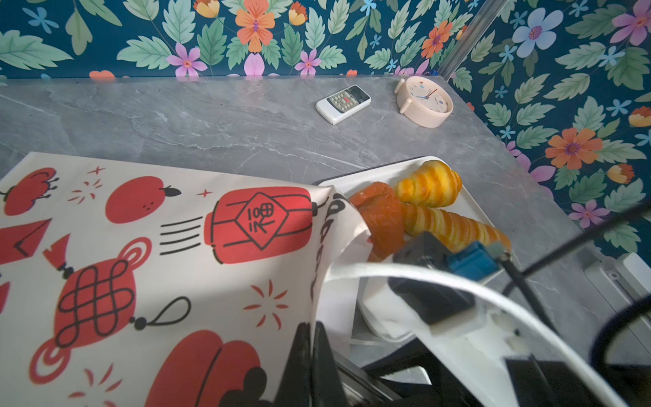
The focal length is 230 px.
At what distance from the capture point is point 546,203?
50.2 centimetres

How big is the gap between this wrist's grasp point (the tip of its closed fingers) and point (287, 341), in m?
0.044

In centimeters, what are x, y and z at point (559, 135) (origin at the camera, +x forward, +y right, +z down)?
(53.4, 58.5, -15.7)

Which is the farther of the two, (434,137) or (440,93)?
(440,93)

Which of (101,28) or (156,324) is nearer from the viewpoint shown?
(156,324)

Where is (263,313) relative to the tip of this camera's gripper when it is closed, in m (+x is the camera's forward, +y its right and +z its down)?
(0.048, -0.030, 0.012)

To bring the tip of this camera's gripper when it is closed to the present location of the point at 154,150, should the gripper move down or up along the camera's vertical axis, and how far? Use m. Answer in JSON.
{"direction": "up", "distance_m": 0.124}

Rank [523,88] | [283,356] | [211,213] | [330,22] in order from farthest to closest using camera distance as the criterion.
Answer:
[523,88], [330,22], [211,213], [283,356]

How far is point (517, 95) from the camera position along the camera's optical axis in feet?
1.913

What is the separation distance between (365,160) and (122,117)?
38.6 centimetres

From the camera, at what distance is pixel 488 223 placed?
410 millimetres

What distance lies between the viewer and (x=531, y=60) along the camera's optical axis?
0.546 metres

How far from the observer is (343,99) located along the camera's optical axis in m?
0.462

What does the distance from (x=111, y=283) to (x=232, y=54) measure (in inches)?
16.52

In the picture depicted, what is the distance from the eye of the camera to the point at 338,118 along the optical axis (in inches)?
17.16

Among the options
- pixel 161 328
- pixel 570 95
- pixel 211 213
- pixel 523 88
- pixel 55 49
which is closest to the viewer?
pixel 161 328

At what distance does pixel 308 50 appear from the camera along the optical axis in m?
0.485

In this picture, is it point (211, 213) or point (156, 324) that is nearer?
point (156, 324)

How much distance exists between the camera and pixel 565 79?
1.664ft

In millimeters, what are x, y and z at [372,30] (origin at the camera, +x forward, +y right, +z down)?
(510, 136, -372)

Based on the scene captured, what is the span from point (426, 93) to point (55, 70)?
68.5cm

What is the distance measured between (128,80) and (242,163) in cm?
24.0

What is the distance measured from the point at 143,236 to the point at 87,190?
0.088 m

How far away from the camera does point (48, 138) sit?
28.7 cm

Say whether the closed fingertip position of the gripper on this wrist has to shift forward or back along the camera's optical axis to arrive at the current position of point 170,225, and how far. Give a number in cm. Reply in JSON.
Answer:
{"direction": "forward", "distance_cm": 9.3}

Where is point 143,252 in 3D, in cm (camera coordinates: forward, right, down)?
(17.6, -13.1, 3.4)

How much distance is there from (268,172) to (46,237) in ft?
0.767
